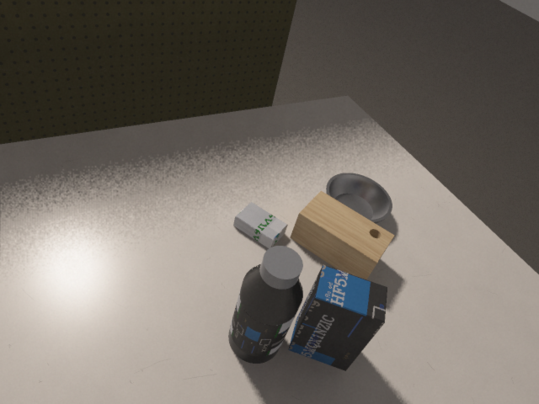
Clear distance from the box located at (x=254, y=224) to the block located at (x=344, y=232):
0.3 inches
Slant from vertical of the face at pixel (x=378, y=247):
90°
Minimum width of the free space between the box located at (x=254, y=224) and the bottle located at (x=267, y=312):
3.2 inches
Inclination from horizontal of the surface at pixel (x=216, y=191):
0°
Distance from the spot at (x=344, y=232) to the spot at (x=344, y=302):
5.2 inches
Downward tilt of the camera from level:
44°
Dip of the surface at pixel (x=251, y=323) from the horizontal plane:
90°
